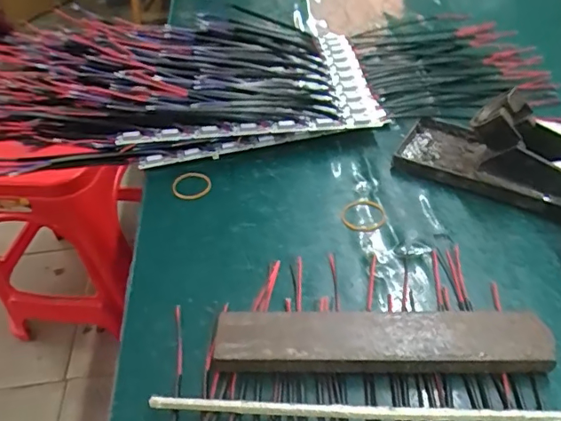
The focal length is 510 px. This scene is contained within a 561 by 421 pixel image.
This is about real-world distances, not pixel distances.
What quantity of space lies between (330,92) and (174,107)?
157 millimetres

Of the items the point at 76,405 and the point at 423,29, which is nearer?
the point at 423,29

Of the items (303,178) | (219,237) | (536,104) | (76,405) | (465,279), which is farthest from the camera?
(76,405)

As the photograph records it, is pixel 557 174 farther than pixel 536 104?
No

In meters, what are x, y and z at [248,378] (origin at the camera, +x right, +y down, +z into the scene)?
(-0.020, 0.104, 0.316)

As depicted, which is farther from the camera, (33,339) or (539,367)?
(33,339)

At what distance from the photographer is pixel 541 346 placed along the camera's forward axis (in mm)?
297

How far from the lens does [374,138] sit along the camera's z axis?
0.485 m

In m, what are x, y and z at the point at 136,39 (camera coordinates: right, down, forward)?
(-0.150, -0.177, 0.528)

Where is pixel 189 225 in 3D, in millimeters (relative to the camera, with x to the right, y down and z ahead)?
(-74, 12, 412)

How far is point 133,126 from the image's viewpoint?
0.455m

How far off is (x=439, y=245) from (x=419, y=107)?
181mm

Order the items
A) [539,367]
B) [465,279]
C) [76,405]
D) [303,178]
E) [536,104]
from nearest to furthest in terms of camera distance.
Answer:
[539,367], [465,279], [303,178], [536,104], [76,405]

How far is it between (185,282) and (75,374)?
829mm

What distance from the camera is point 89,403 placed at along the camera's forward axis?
101.1 centimetres

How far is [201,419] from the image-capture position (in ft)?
0.976

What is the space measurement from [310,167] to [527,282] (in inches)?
7.97

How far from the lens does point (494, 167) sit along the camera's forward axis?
0.406 metres

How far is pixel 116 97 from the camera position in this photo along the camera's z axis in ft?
1.505

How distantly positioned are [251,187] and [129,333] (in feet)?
0.536

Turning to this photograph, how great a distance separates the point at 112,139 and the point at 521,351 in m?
0.367

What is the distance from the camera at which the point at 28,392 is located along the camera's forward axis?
1050 mm

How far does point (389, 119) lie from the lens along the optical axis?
1.596 ft
